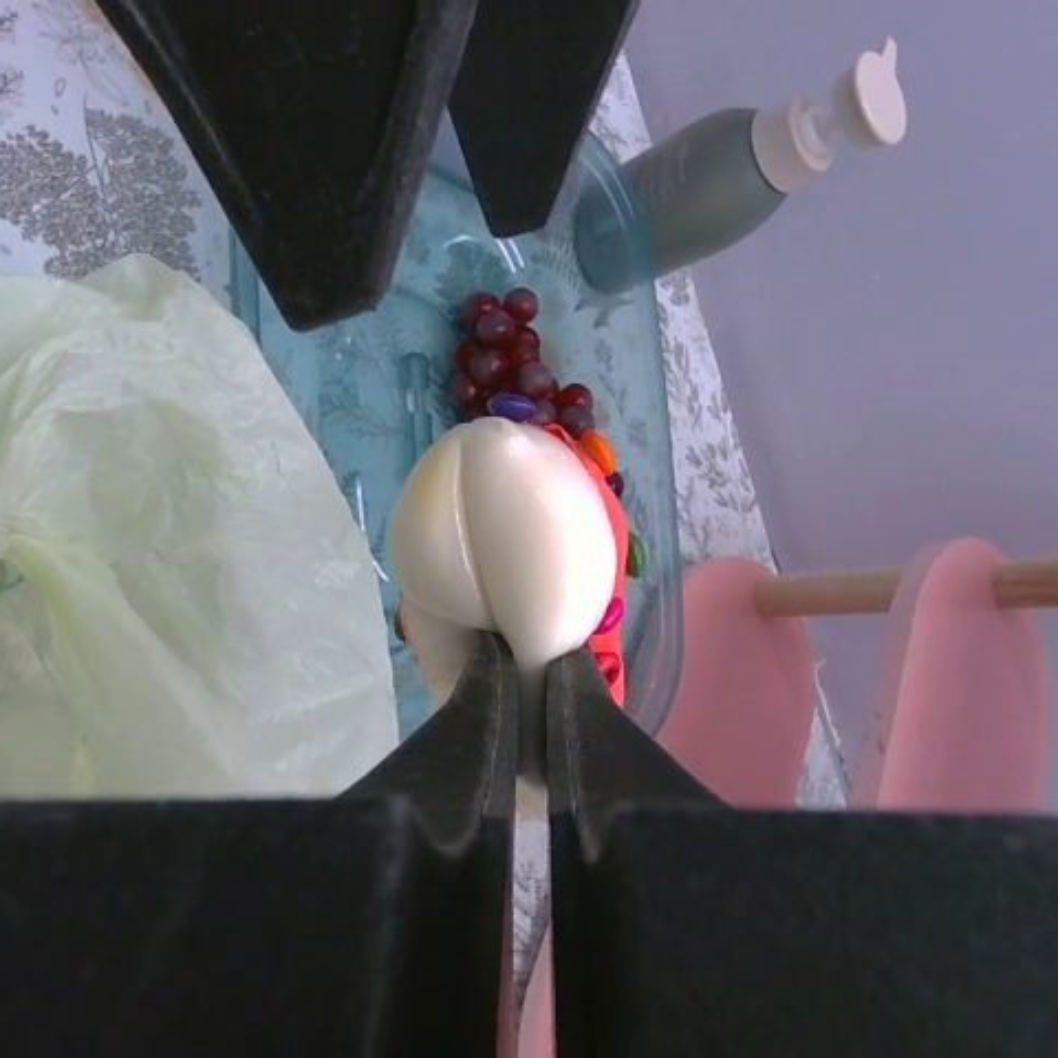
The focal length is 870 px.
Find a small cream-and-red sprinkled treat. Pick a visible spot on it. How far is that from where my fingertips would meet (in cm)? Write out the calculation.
Where the fingertips would meet: at (537, 650), depth ≈ 14.9 cm
Small cream-and-red sprinkled treat: at (501, 541), depth ≈ 12.7 cm
Forward = object depth − fingertip depth = 12.7 − 14.9 = -2.2 cm
Right of the fingertips ≈ -0.5 cm
Down from the fingertips ≈ -1.9 cm
Total distance = √(forward² + right² + down²) = √((-2.2)² + (-0.5)² + (-1.9)²) = 2.9 cm
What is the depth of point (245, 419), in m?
0.226
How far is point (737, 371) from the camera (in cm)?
67.7
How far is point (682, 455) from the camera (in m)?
0.629
